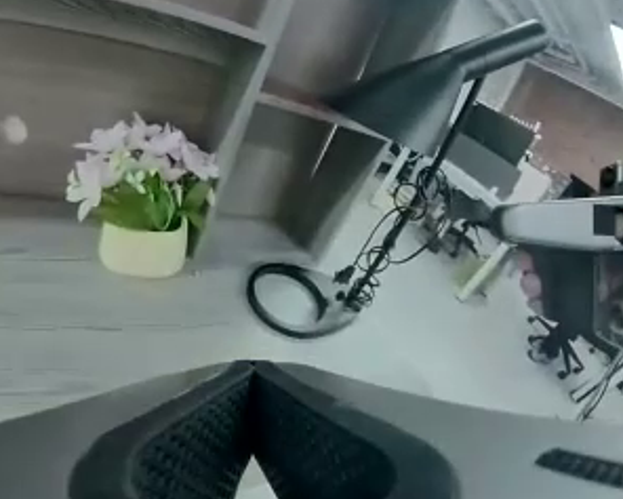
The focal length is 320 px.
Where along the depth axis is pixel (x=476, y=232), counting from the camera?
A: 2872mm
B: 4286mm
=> A
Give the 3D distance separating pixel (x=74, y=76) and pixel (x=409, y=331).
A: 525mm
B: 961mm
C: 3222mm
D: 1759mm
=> D
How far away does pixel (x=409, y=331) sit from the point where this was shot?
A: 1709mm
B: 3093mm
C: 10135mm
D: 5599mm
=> A
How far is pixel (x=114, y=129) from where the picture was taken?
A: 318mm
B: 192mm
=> A
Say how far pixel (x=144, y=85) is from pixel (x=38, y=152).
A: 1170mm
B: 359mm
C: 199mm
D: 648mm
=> C
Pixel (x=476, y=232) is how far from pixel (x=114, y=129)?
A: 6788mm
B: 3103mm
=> B
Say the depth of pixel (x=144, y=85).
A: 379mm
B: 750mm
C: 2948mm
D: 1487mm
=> A
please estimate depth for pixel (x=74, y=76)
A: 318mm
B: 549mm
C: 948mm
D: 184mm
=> A
